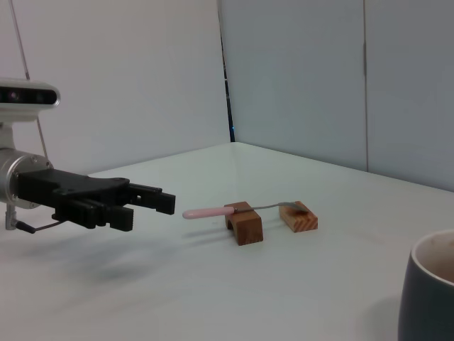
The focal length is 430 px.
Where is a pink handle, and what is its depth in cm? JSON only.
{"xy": [220, 211], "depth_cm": 49.5}
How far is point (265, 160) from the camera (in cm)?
83.1
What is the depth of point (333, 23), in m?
0.69
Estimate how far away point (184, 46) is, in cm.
91.2
